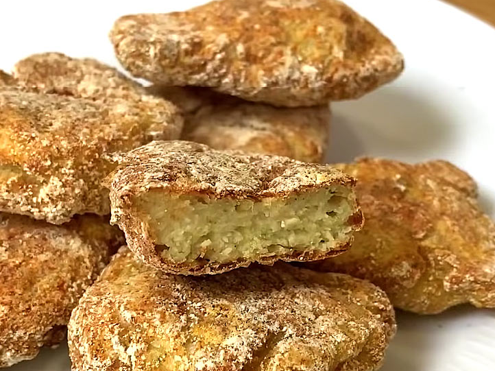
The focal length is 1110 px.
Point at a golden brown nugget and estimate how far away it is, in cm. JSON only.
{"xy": [230, 350], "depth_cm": 21.6}
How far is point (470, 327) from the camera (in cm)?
24.9
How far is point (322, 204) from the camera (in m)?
0.219
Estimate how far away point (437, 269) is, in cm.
24.8
